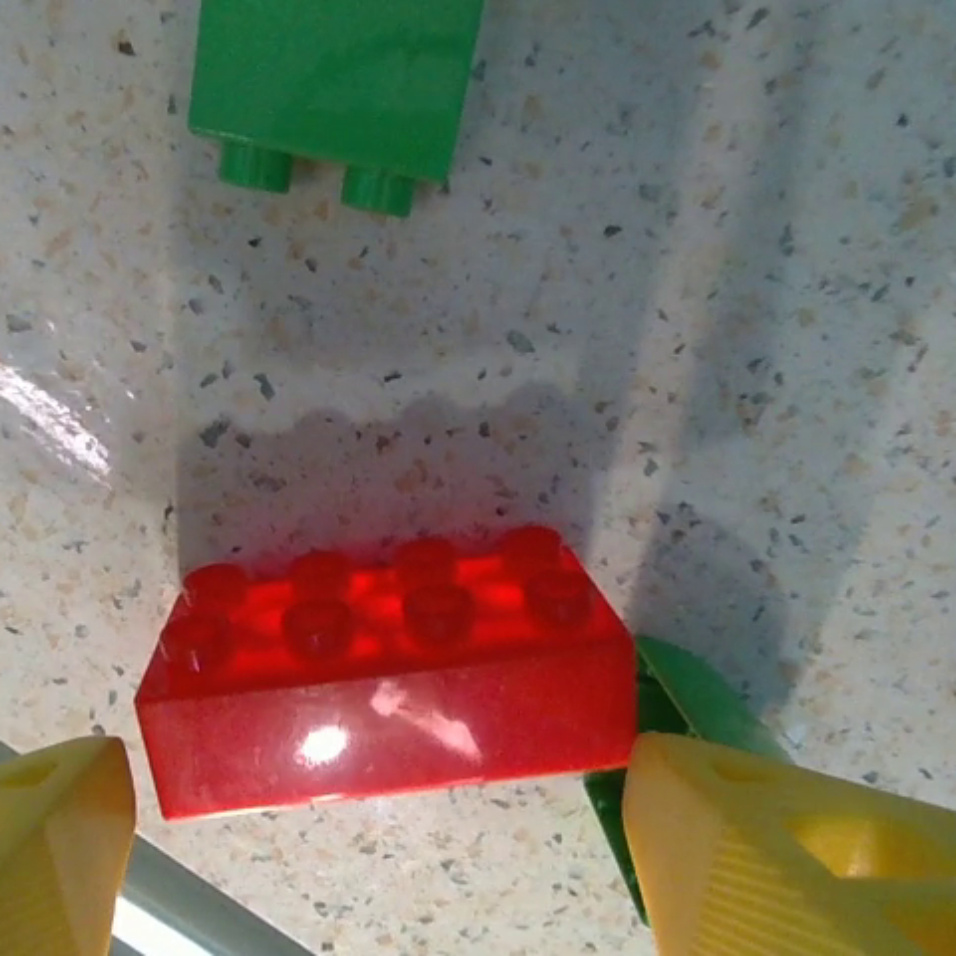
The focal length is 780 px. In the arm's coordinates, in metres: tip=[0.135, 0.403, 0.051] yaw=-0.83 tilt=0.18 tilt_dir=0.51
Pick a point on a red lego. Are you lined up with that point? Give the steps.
Red lego: at (395, 688)
Where the gripper would land: (376, 738)
Gap right in the image ≈ 0.003 m
Gap up in the image ≈ 0.007 m
Image right, in the arm's axes = (cos(yaw), sin(yaw)) = (cos(-0.83), sin(-0.83)) = (0.675, -0.738)
Image up, in the arm's axes = (-sin(yaw), cos(yaw)) = (0.738, 0.675)
Move = gap right × image right + gap up × image up = 0.003 × (0.675, -0.738) + 0.007 × (0.738, 0.675) = (0.007, 0.003) m
Target = tip + move = (0.135, 0.403) + (0.007, 0.003) = (0.142, 0.406) m
Length of the move = √(0.007² + 0.003²) = 0.008 m
Lined up (within 0.02 m)? 0.008 < 0.02, so yes
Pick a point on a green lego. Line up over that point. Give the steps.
Green lego: at (335, 80)
Where the gripper would land: (376, 738)
Gap right in the image ≈ -0.004 m
Gap up in the image ≈ 0.079 m
Image right, in the arm's axes = (cos(yaw), sin(yaw)) = (cos(-0.83), sin(-0.83)) = (0.675, -0.738)
Image up, in the arm's axes = (-sin(yaw), cos(yaw)) = (0.738, 0.675)
Move = gap right × image right + gap up × image up = -0.004 × (0.675, -0.738) + 0.079 × (0.738, 0.675) = (0.056, 0.056) m
Target = tip + move = (0.135, 0.403) + (0.056, 0.056) = (0.191, 0.459) m
Length of the move = √(0.056² + 0.056²) = 0.079 m
Lined up before the move (within 0.02 m)? 0.079 ≥ 0.02, so no
